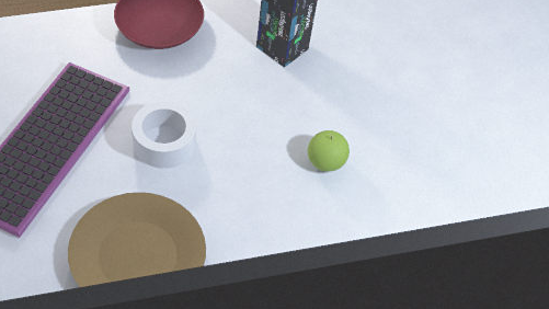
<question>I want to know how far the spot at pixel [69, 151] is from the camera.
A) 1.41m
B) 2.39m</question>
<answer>A</answer>
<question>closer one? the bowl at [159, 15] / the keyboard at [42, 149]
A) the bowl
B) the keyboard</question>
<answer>B</answer>
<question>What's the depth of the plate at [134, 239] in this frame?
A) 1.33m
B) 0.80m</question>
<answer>A</answer>
